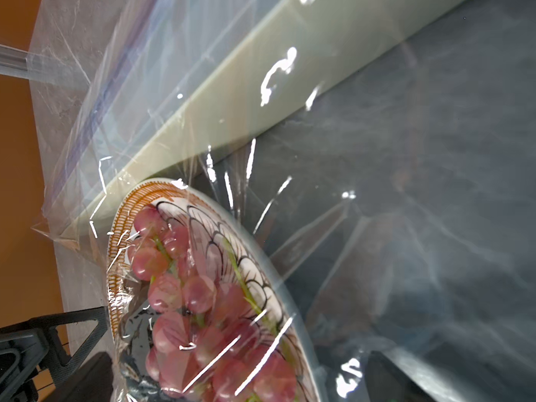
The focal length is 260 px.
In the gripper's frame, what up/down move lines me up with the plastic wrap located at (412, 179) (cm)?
Move the gripper 5.8 cm up.
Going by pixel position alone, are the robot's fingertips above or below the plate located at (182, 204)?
The robot's fingertips appear below the plate located at (182, 204) in the image.
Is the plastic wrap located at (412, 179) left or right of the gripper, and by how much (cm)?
Maybe 6.4 cm right.
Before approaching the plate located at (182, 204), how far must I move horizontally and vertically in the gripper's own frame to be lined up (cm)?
It's 3.1 cm left and 3.2 cm up.
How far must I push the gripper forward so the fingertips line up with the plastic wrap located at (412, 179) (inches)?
Looks like 1.2 in.
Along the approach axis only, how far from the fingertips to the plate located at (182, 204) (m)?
0.065 m ahead.
